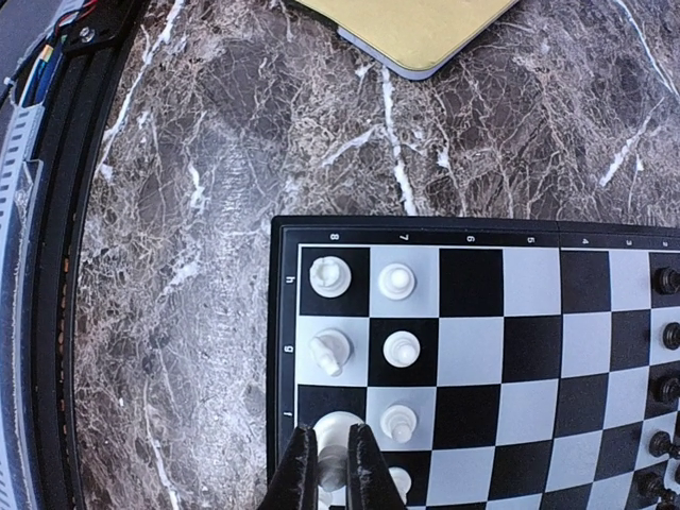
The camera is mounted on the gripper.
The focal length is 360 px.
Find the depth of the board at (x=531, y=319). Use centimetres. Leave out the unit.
15.2

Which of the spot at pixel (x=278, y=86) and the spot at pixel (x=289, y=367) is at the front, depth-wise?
spot at pixel (x=289, y=367)

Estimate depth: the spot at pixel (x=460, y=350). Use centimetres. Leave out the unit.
15.4

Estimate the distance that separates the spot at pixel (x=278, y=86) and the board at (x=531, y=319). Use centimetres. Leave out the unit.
18.6

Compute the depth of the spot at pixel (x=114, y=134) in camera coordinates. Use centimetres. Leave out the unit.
20.6

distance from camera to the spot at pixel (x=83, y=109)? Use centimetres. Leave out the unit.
21.2

